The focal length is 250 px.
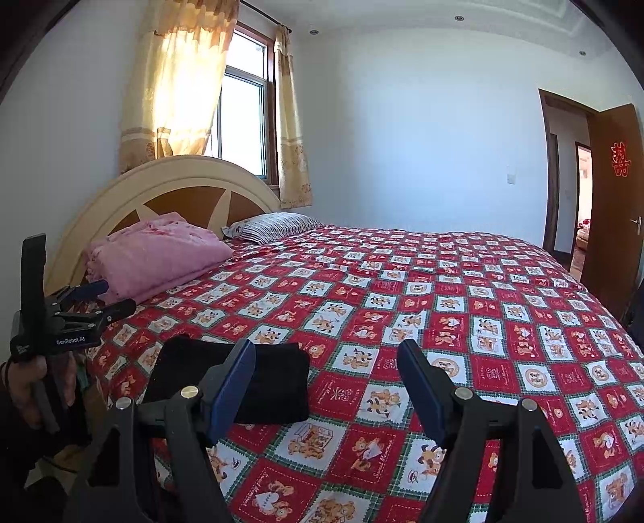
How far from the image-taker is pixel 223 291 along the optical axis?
0.743 meters

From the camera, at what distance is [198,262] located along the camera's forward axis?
86.0 centimetres

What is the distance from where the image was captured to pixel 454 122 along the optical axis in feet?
5.793

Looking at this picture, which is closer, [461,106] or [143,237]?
[143,237]

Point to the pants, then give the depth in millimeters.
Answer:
(278, 382), 345 millimeters

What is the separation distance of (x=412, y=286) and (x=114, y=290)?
36.49 inches

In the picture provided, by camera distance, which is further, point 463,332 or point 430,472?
point 463,332

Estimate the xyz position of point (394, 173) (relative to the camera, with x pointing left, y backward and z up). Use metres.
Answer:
(-0.686, -2.206, 1.010)

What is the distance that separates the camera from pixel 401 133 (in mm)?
2027

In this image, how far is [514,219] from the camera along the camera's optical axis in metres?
1.825

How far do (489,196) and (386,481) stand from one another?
8.065 ft

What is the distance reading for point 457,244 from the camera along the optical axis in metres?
1.164

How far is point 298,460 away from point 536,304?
724mm

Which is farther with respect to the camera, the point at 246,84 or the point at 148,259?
the point at 246,84

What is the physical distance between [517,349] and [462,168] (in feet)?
6.948

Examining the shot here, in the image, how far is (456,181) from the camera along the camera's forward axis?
198.0 centimetres

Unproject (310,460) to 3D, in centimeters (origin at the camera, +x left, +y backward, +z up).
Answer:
(1.7, -24.9, -23.2)

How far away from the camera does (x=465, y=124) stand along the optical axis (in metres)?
1.726
